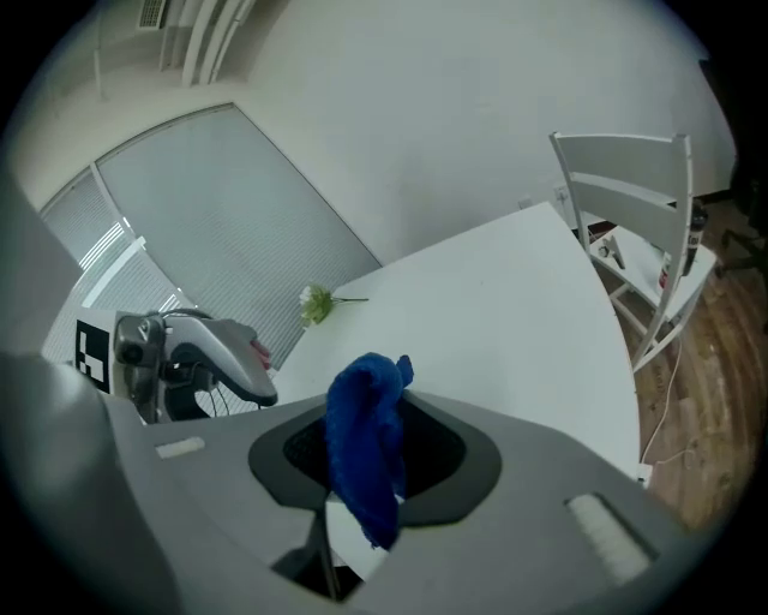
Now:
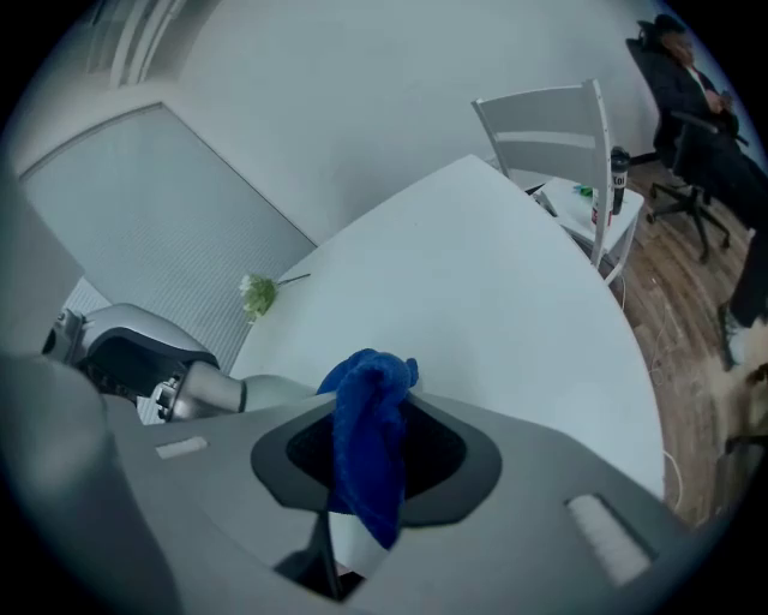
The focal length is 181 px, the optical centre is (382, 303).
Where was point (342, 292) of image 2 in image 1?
[399, 337]
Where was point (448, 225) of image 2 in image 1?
[516, 297]
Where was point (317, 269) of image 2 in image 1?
[376, 298]
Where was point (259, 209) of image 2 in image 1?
[326, 218]
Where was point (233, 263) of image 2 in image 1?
[296, 266]
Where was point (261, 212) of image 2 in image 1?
[327, 220]
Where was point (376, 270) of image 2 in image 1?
[435, 326]
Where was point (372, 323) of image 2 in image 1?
[424, 385]
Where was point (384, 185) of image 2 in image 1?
[449, 207]
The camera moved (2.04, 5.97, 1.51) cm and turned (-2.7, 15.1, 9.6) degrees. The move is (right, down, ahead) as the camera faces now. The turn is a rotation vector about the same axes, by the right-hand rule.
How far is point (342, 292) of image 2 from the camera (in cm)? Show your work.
Same point in image 1: (399, 337)
Lens distortion: small
Without the rotation = (399, 337) rotated by (2.7, -15.1, -9.6) degrees = (356, 329)
Shift in y = 329 - 292 = 37 px
Pixels from centre = 329 - 303 = 26 px
Depth = (focal length · move down - pixels from centre · move ahead) / shift = (181 · 5.97 - 26 · 1.51) / 37 = (1080.57 - 39.26) / 37 = 1041.31 / 37 = 28.1 cm
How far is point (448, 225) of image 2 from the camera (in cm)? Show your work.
Same point in image 1: (516, 297)
Lens distortion: too large to triangulate
Depth ≈ 21.2 cm
